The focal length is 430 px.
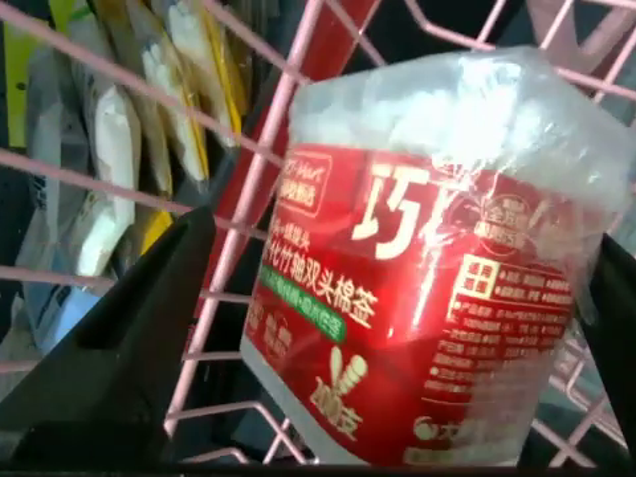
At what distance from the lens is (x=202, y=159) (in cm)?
39.0

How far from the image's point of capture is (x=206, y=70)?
13.54 inches

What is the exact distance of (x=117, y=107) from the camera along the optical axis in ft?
1.15

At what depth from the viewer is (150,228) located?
451 millimetres

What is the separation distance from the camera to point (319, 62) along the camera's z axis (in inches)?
13.48

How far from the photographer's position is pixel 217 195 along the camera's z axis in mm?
392
